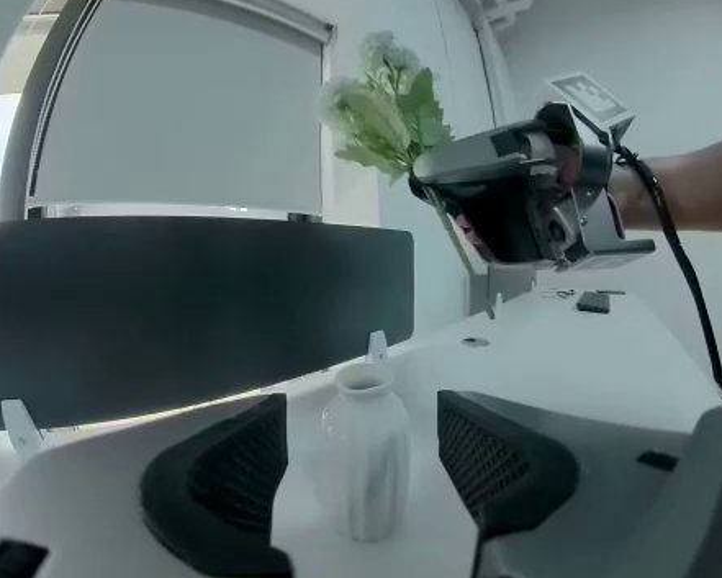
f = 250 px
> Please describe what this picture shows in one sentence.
A hand-held gripper holds a stem of pale flowers with green leaves above a white table, while a white vase stands between the dark jaws of another gripper in the foreground.
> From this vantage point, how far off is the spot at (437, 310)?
76.3 centimetres
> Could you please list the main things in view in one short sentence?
There is a white vase, a bunch of artificial-looking flowers, two grippers, a dark desk divider, a window blind and a white table.
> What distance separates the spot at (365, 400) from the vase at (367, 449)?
3.1 centimetres
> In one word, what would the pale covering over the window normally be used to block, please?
Sunlight
